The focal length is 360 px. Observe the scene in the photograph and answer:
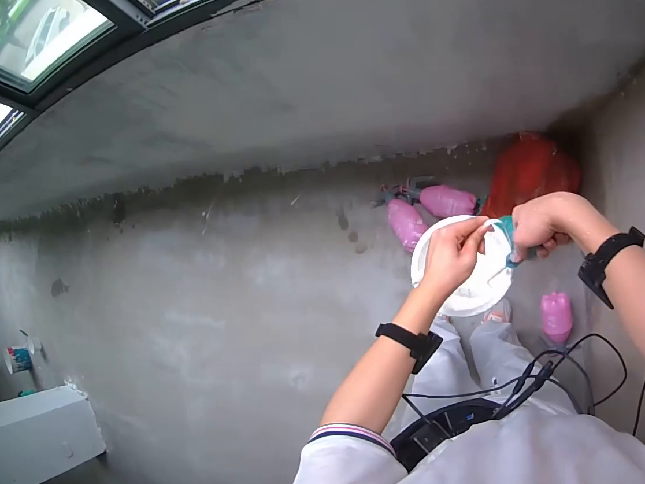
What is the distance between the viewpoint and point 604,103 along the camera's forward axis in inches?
31.15

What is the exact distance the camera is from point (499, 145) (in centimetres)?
137.7

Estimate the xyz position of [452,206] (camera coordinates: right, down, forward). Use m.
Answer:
(0.510, -0.137, 1.321)

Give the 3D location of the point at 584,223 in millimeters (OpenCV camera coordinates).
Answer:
(275, -15, 302)

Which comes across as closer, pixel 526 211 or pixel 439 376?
pixel 526 211

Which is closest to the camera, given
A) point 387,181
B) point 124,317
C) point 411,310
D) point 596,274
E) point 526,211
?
point 596,274

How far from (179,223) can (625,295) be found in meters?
2.142

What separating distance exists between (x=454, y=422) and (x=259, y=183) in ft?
5.117

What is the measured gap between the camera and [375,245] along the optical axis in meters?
1.554

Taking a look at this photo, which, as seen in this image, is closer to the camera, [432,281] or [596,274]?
[596,274]

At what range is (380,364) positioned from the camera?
0.423 meters

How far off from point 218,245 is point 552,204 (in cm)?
179.9

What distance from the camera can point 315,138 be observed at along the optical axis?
54.92 inches

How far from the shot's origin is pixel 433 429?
460 millimetres

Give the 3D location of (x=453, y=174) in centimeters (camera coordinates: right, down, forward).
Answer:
(56.4, -29.4, 144.1)

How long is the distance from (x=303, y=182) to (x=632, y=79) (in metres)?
1.461

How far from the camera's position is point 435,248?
469 millimetres

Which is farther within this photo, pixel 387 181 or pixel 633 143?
pixel 387 181

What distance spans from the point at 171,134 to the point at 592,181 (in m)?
1.613

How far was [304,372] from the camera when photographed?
174.1 cm

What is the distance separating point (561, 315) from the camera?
3.788ft

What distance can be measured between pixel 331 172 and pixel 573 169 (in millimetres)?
1082

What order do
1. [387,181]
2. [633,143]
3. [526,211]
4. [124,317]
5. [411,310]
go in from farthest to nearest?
[124,317], [387,181], [633,143], [411,310], [526,211]
